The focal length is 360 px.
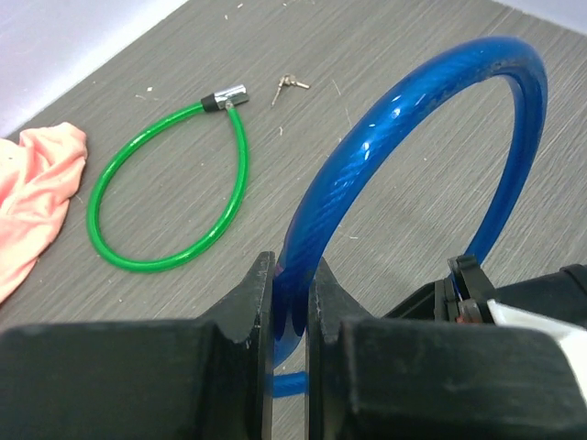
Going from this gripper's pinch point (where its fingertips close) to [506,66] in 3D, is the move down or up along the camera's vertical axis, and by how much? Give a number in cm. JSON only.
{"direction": "up", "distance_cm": 6.2}

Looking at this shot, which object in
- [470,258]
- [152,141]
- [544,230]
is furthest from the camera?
[152,141]

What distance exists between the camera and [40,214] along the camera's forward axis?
16.08 inches

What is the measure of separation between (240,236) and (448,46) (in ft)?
1.162

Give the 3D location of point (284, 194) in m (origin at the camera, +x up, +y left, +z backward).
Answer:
(0.030, 0.010, -0.397)

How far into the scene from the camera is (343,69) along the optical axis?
46.2 centimetres

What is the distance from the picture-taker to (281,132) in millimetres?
433

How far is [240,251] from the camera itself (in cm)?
37.5

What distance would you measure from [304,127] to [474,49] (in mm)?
347

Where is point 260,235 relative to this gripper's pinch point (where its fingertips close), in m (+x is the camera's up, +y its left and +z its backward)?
(0.003, 0.033, -0.231)

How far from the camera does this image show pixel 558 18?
1.481 ft

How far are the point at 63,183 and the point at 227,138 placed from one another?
0.200 m

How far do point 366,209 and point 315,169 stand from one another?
0.075 metres

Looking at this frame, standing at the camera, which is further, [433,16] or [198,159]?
[433,16]

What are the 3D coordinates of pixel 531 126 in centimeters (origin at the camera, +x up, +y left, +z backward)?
(3.9, -9.7, -14.5)

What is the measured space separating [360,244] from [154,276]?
0.713ft

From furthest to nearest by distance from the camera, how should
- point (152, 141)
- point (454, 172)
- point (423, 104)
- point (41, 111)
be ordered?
1. point (41, 111)
2. point (152, 141)
3. point (454, 172)
4. point (423, 104)

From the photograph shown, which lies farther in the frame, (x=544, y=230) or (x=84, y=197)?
(x=84, y=197)

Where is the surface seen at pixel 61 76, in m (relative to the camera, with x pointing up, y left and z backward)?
(0.215, 0.344, -0.528)

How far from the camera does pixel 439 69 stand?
0.285 feet

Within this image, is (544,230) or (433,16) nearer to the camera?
(544,230)

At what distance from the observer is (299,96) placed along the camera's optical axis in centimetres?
45.3

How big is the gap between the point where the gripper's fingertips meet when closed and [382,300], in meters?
0.211

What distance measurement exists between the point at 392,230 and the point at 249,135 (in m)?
0.206

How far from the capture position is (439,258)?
1.123ft

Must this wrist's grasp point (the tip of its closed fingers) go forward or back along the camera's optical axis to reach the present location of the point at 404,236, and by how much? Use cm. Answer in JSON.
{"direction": "forward", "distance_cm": 20.7}

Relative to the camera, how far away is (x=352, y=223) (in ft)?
1.216
